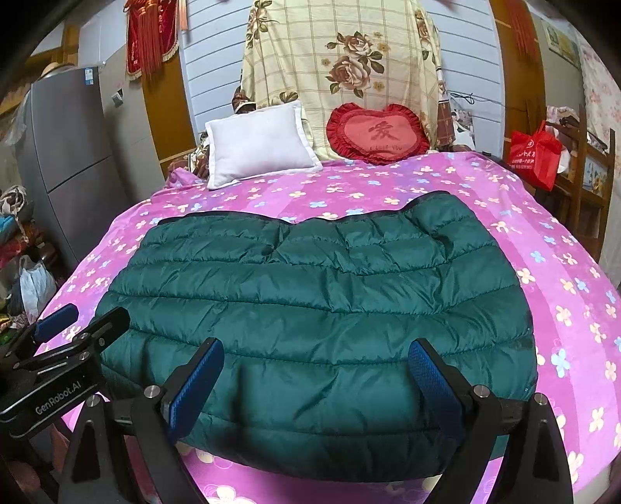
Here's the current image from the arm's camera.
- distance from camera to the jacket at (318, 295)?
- 173 mm
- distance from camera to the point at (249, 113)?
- 834 mm
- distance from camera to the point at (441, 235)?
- 209 mm
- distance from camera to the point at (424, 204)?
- 238 mm
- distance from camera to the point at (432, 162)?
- 778 mm
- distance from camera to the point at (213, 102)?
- 1010 mm
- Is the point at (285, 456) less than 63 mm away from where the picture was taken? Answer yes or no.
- no
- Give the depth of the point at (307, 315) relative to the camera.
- 160 mm
